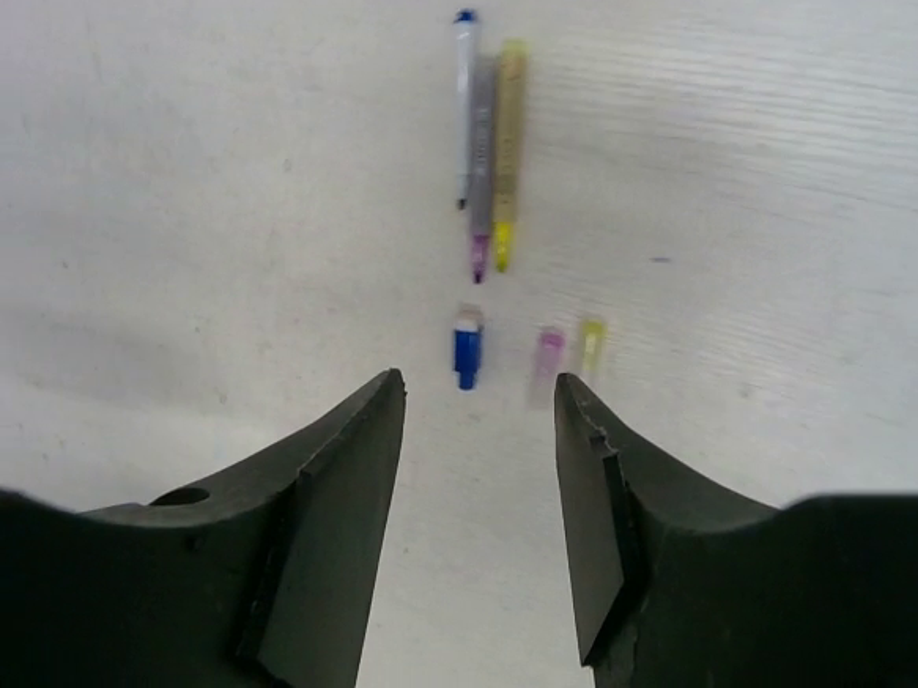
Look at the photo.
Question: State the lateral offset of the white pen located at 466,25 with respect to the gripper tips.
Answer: 0.012 m to the left

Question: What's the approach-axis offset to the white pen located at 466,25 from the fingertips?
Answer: about 0.196 m

